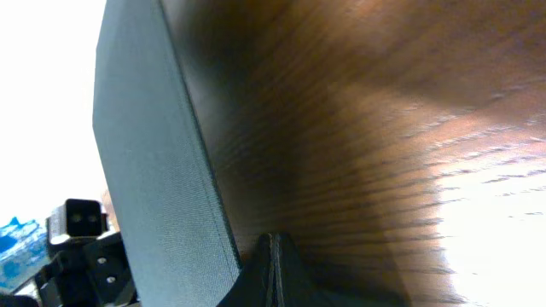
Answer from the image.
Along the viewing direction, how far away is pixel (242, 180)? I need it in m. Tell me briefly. 0.217 metres, roughly.
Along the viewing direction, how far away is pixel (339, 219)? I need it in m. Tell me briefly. 0.157 metres, roughly.
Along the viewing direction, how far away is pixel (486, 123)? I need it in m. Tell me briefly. 0.094 metres, roughly.
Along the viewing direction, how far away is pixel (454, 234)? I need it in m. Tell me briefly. 0.113 metres, roughly.
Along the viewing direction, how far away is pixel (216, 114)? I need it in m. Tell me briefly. 0.216 metres, roughly.
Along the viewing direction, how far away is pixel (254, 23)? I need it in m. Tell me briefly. 0.157 metres, roughly.
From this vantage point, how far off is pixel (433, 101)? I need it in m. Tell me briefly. 0.103 metres, roughly.
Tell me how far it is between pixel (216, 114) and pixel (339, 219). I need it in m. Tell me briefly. Best guess: 0.121 metres.
